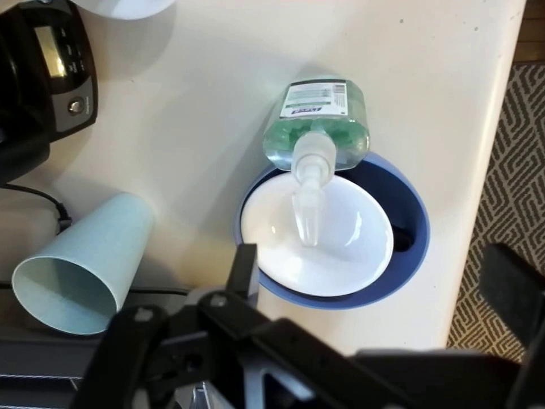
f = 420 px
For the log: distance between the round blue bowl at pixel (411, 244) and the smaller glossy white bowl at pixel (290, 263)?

Best guess: 115 millimeters.

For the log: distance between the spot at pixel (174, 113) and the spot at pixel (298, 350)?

Best guess: 338 millimeters.

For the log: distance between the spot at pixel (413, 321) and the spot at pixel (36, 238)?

Best guess: 452 millimeters.

